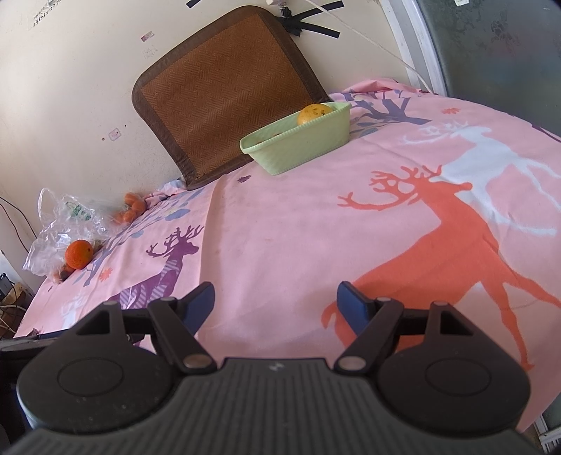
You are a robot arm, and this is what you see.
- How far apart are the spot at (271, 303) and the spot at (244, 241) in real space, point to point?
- 9.0 centimeters
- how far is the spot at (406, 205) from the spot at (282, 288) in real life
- 12.0 centimeters
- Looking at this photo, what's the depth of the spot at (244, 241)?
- 25.7 centimeters
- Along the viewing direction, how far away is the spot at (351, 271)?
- 17.4 centimeters
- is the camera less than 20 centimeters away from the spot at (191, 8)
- nope
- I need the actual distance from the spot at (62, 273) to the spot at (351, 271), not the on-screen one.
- 64.2 centimeters
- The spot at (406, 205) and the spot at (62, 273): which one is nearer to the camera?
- the spot at (406, 205)
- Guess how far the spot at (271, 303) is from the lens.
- 18.1 centimeters
